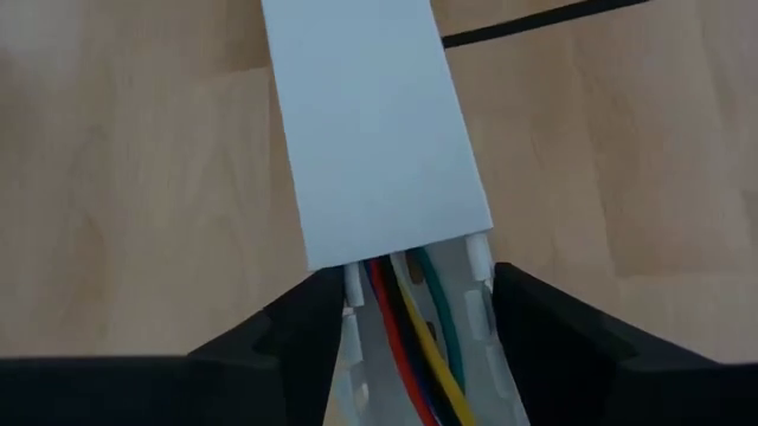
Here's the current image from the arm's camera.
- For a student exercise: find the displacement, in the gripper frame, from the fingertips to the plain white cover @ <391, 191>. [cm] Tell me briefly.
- 0.8 centimeters left, 2.6 centimeters up and 0.1 centimeters forward to get there.
